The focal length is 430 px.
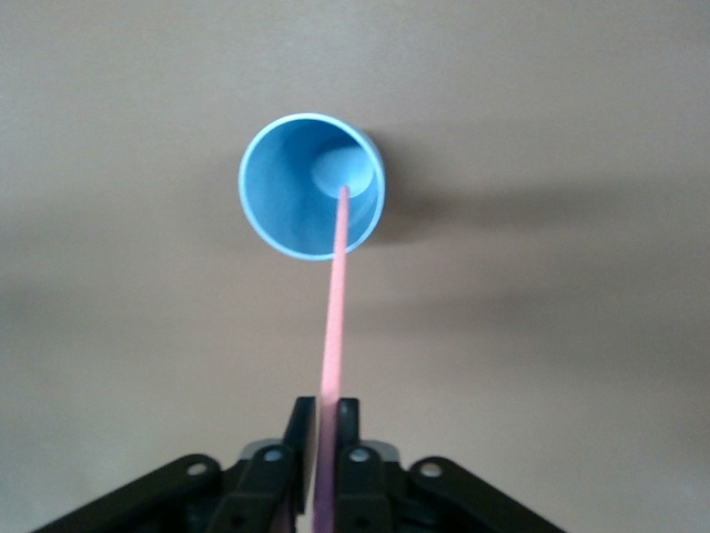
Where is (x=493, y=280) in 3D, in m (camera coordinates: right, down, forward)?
(0.107, 0.010, 0.340)

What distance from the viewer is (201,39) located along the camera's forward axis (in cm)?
30.7

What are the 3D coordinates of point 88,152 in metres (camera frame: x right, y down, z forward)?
(-0.221, -0.095, 0.348)

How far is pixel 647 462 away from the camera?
38.0 centimetres

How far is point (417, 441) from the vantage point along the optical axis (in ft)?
1.327

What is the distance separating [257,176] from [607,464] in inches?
15.41

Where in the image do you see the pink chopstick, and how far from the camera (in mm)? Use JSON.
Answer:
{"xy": [332, 323], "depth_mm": 176}

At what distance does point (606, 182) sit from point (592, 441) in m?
0.230

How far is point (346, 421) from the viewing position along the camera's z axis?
140 millimetres

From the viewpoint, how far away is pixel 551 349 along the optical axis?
354 millimetres

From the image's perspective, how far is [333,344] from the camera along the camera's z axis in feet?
0.550

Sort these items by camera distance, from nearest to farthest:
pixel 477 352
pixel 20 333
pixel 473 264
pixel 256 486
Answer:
pixel 256 486 < pixel 473 264 < pixel 477 352 < pixel 20 333

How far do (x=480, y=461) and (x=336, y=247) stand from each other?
0.299 meters

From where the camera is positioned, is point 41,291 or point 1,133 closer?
point 1,133

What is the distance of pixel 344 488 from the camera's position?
0.100 meters

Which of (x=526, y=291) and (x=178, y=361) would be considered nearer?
(x=526, y=291)

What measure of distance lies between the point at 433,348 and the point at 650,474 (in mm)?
232

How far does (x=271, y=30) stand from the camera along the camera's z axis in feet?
0.980
